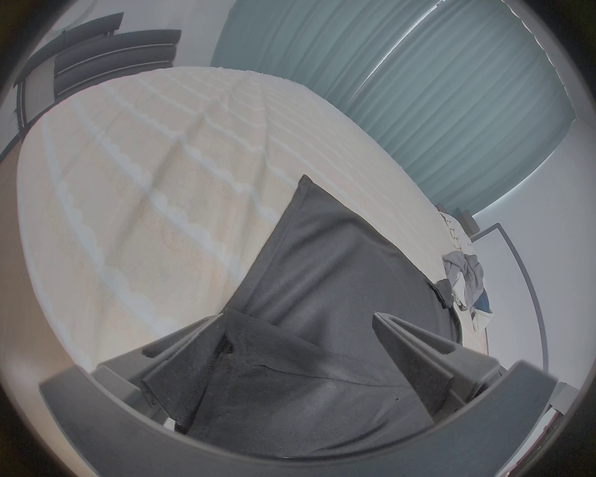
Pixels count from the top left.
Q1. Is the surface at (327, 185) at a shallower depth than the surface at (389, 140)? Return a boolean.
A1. True

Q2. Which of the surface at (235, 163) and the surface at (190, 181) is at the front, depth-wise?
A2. surface at (190, 181)

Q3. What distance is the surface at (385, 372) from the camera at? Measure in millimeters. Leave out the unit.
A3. 151

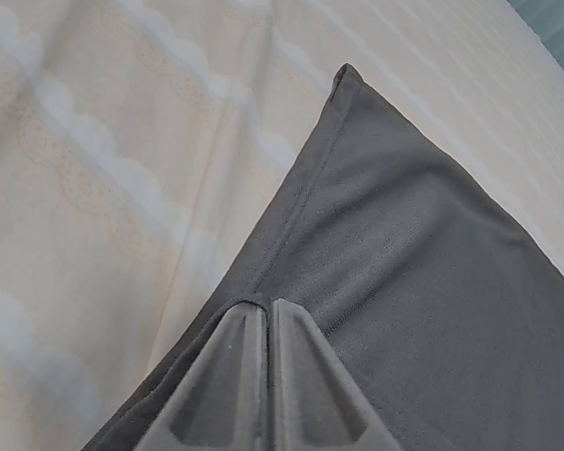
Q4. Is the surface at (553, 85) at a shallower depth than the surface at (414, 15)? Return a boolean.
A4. False

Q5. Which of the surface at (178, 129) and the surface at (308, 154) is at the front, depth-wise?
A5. surface at (178, 129)

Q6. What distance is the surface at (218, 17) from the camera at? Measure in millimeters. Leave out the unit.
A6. 196

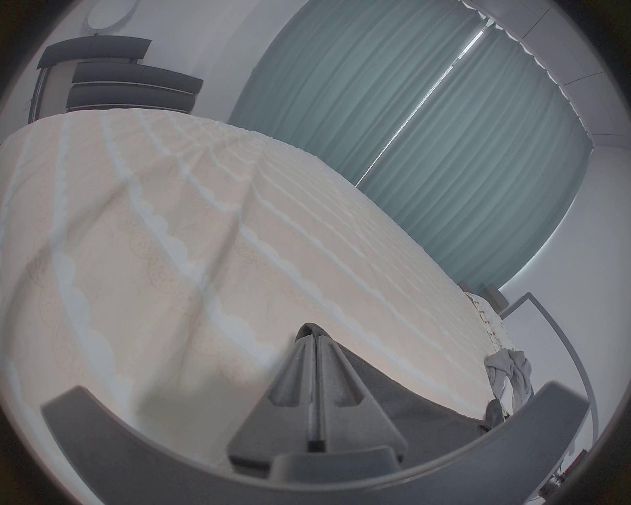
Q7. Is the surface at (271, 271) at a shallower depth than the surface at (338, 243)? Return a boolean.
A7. True

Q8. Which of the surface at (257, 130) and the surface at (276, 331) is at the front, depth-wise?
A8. surface at (276, 331)

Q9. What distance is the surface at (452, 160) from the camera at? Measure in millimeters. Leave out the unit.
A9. 971

